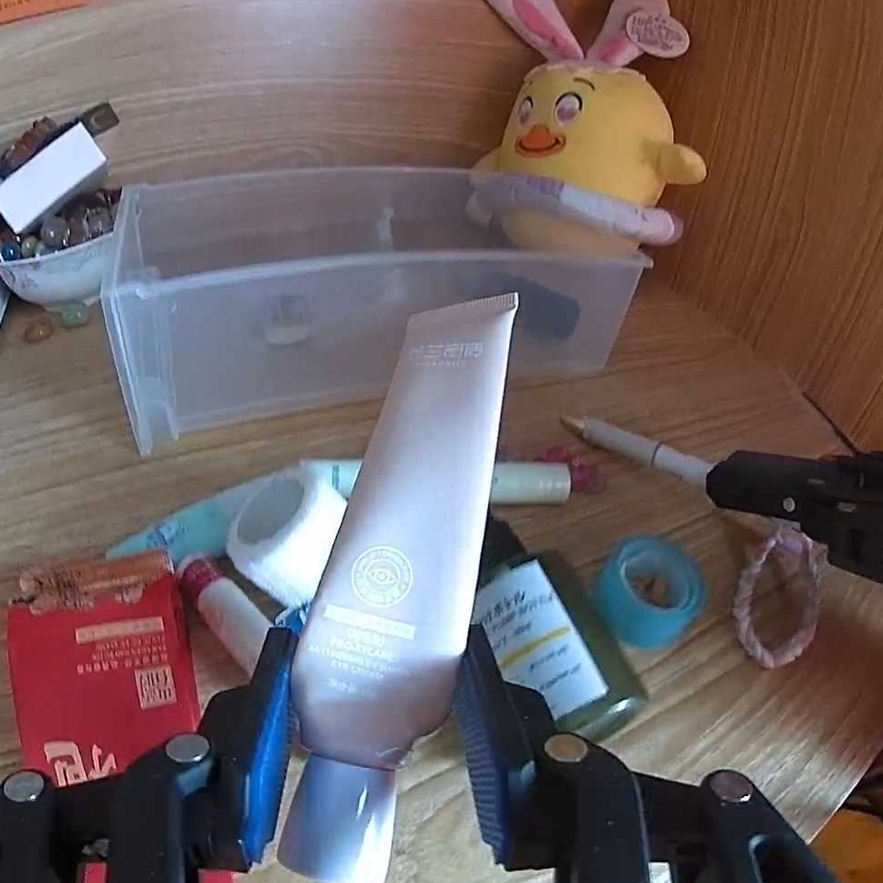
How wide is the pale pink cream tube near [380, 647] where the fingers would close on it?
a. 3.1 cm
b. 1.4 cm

a

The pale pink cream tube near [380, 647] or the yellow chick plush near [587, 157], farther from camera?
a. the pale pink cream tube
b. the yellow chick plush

b

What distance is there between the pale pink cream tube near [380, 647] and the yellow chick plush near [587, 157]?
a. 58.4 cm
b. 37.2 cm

b

